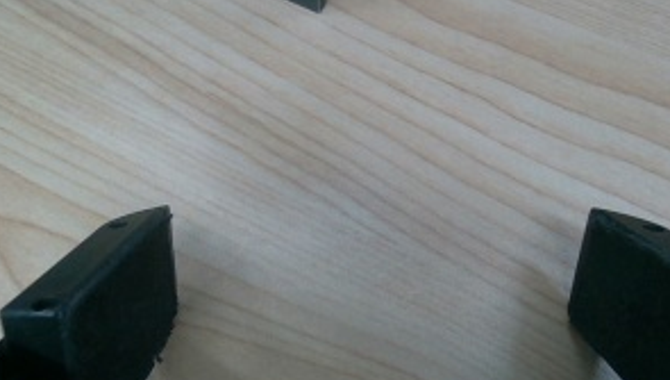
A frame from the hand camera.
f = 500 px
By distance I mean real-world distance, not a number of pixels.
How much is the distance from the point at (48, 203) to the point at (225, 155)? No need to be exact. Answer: about 4 cm
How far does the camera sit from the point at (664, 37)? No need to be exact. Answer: about 14 cm
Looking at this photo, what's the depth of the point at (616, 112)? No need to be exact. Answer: about 13 cm
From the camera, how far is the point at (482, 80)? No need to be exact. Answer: about 13 cm
